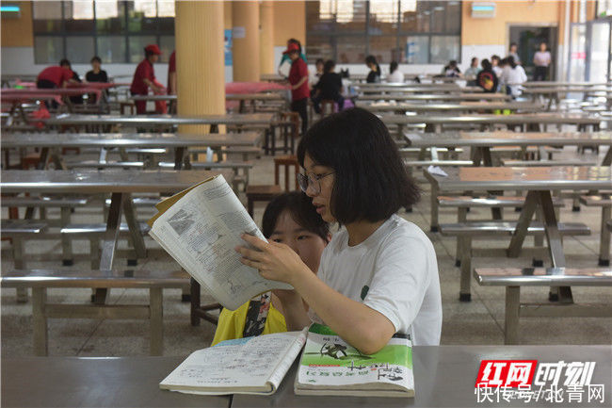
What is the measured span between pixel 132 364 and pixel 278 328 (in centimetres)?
61

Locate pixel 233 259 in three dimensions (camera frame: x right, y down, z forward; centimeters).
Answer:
(-13, 10, 146)

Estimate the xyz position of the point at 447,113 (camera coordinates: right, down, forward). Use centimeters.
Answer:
(151, -96, 877)

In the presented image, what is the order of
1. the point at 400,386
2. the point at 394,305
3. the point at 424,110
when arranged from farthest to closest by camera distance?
1. the point at 424,110
2. the point at 394,305
3. the point at 400,386

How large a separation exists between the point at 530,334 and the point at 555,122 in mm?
2739

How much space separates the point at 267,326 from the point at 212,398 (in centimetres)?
70

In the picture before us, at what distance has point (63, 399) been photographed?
4.06ft

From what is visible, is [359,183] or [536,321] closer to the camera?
[359,183]

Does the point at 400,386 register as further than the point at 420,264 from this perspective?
No

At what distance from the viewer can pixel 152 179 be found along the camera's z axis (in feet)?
11.8

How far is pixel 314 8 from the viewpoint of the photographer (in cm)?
2244

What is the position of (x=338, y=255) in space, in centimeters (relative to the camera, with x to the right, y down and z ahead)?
(7, 11, 173)

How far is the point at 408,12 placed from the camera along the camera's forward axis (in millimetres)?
22094

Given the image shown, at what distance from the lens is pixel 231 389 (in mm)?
1237

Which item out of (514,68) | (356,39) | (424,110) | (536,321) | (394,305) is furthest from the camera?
(356,39)

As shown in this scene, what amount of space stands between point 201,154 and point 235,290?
6675mm

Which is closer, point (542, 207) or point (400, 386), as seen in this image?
point (400, 386)

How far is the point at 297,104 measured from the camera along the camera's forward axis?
11.9 meters

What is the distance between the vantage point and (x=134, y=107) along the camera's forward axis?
14.9 m

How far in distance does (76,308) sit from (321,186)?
1.89 meters

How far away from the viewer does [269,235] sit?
7.06 ft

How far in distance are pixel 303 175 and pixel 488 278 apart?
5.00ft

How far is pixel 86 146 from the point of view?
16.2 ft
